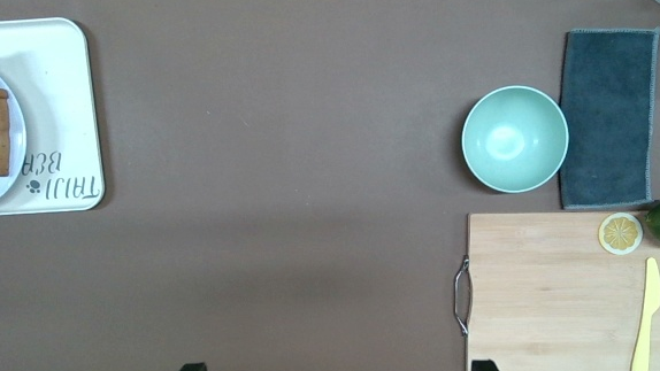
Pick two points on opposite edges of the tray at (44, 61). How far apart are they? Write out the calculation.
Physical size ≈ 26.9 cm
Opposite edges: (52, 18), (52, 211)
Apparent size = 211 - 18 = 193 px
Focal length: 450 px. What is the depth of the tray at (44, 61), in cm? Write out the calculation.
Distance from the camera = focal length × physical size / apparent size = 450 × 26.9 / 193 = 62.7 cm
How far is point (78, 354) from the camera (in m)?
0.658
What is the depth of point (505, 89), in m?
0.555
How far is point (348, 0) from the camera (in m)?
0.594
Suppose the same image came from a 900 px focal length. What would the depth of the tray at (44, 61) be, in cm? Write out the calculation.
Distance from the camera = focal length × physical size / apparent size = 900 × 26.9 / 193 = 125.4 cm
